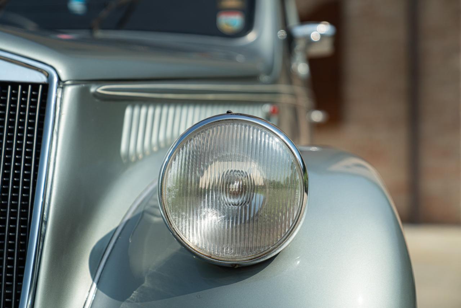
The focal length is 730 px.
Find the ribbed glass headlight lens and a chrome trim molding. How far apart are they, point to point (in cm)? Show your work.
Ribbed glass headlight lens: pixel (233, 189), depth ≈ 103.3 cm
Chrome trim molding: pixel (206, 92), depth ≈ 137.6 cm
Gap in the image plane ≈ 17.4 cm
Depth gap = 137.6 - 103.3 = 34.3 cm
Straight-line distance = √(gap in the image plane² + depth gap²) = √(17.4² + 34.3²) = 38.5 cm
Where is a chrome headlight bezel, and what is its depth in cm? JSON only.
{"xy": [297, 160], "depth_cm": 103.4}
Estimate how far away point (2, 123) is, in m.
1.097
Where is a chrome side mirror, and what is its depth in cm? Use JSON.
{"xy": [314, 38], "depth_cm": 184.6}
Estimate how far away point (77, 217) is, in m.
1.118
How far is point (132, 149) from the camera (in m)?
1.237
